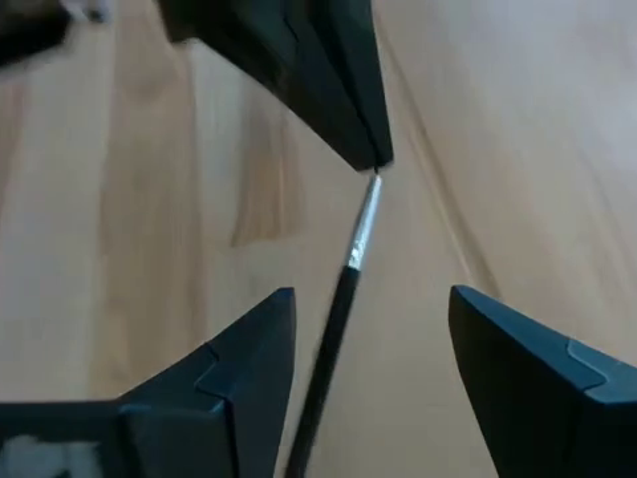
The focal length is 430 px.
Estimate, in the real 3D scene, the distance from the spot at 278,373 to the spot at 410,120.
13.9 cm
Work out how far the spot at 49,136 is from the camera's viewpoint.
21.1 cm
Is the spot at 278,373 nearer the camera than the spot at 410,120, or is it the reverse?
The spot at 278,373
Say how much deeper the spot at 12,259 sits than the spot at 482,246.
2.4 cm
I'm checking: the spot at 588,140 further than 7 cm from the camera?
Yep
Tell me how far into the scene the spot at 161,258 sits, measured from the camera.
17.1 cm
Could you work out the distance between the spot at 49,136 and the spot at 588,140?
24.3 cm
